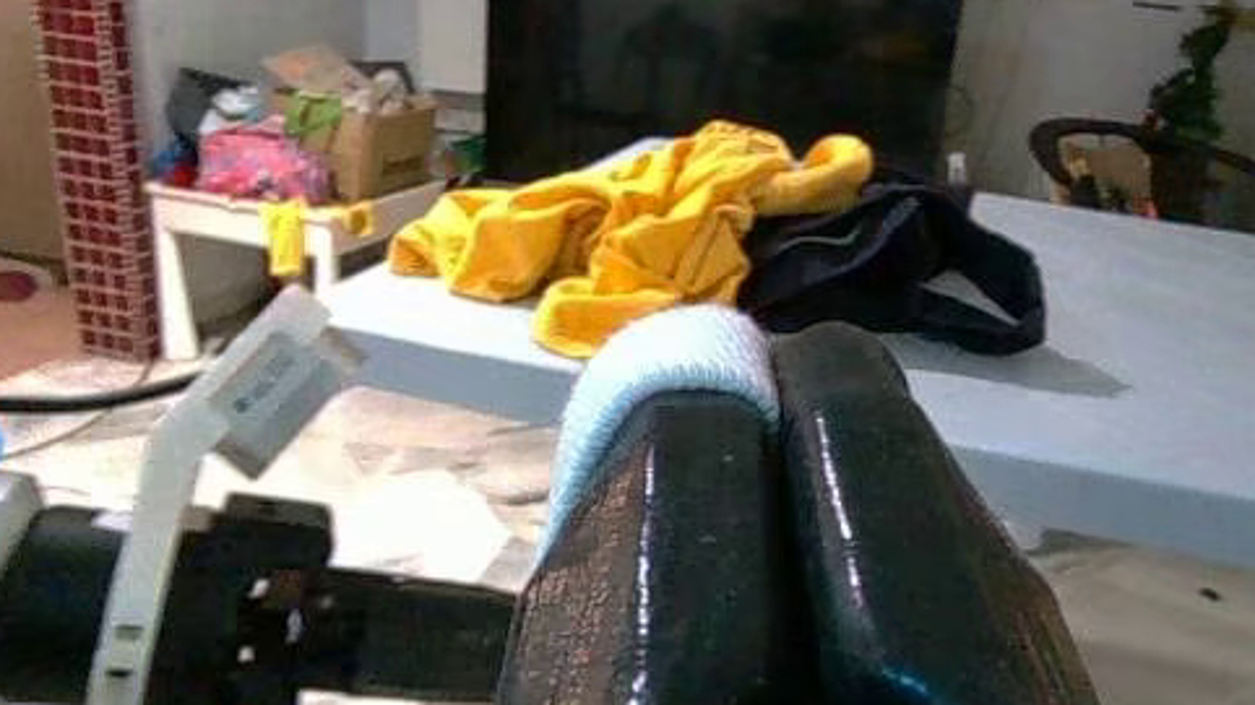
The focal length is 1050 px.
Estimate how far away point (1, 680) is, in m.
0.260
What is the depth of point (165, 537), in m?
0.256
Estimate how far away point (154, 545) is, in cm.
25.5
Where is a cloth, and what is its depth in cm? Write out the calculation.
Location: (631, 240)
Opposite edges: (453, 291), (866, 181)
Span in pixels = sqrt((866 - 453)^2 + (291 - 181)^2) = 427 px
Actual span: about 32.9 cm
Distance = focal length * actual span / span in pixels = 1050 * 32.9 / 427 = 80.9 cm
